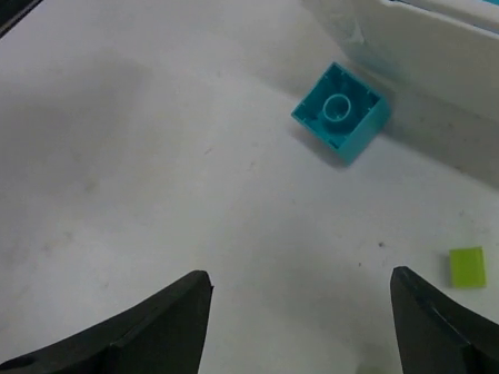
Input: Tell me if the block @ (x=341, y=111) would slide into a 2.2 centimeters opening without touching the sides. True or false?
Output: False.
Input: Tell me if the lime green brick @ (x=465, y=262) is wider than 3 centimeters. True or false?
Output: False.
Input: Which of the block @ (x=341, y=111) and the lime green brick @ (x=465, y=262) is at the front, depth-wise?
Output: lime green brick
